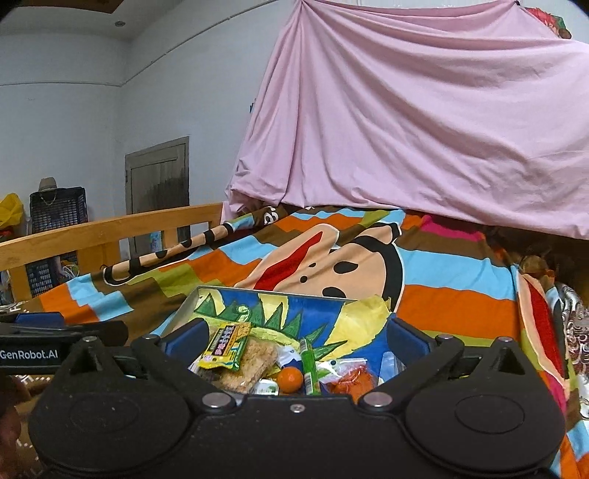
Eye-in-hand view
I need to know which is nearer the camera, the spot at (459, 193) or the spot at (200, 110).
Closer: the spot at (459, 193)
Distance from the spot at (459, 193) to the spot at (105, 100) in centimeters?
Around 269 centimetres, point to point.
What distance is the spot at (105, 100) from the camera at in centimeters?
Around 171 centimetres.
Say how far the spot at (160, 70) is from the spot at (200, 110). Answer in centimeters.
About 69 centimetres apart.
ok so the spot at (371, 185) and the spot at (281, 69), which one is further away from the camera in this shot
The spot at (281, 69) lies farther out.
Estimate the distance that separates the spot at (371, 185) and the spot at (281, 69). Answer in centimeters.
approx 62 centimetres
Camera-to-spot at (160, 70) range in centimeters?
I'd estimate 148 centimetres.
